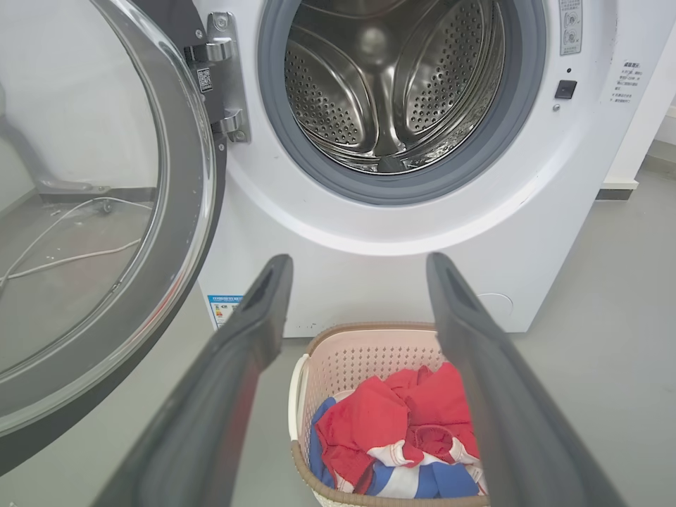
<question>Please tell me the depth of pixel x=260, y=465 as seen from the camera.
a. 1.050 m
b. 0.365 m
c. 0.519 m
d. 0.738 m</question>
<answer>c</answer>
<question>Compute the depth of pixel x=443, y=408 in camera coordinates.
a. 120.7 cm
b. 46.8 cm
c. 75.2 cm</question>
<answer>b</answer>
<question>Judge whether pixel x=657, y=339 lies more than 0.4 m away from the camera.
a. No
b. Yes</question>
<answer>b</answer>
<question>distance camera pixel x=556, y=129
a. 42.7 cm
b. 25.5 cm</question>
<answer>a</answer>
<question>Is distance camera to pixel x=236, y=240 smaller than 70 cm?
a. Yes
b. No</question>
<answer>a</answer>
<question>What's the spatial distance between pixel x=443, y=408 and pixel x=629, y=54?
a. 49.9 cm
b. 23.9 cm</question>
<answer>a</answer>
